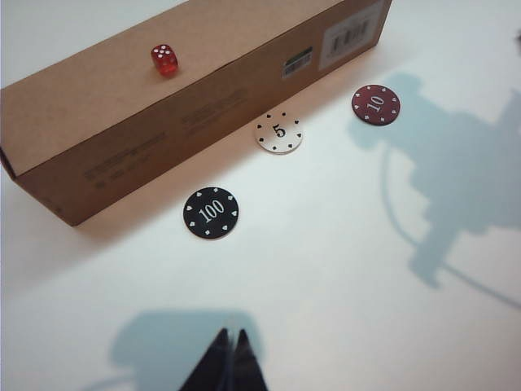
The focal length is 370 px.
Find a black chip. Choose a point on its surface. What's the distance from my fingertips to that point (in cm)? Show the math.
Where the fingertips would meet: pixel (231, 344), depth: about 9.5 cm
Black chip: pixel (210, 212), depth: about 25.8 cm
Forward = object depth - fingertip depth = 25.8 - 9.5 = 16.3 cm
Right of the fingertips: about -3.1 cm
Down from the fingertips: about -2.7 cm
Distance = sqrt(forward^2 + right^2 + down^2) = sqrt(16.3^2 + (-3.1)^2 + (-2.7)^2) = 16.8 cm
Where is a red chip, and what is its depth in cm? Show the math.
Position in the image: (374, 105)
Opposite edges: (352, 97), (399, 112)
Size in pixels = sqrt((399 - 352)^2 + (112 - 97)^2) = 49 px
Real size: about 3.9 cm
Distance = focal length * real size / size in pixels = 370 * 3.9 / 49 = 29.4 cm
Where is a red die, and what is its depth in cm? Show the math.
Position in the image: (164, 59)
Opposite edges: (154, 65), (176, 56)
Size in pixels = sqrt((176 - 154)^2 + (65 - 56)^2) = 24 px
Real size: about 1.4 cm
Distance = focal length * real size / size in pixels = 370 * 1.4 / 24 = 21.6 cm
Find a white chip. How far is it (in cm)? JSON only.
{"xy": [278, 133], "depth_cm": 28.7}
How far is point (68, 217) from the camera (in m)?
0.241
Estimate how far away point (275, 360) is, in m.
0.221
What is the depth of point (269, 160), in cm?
27.8
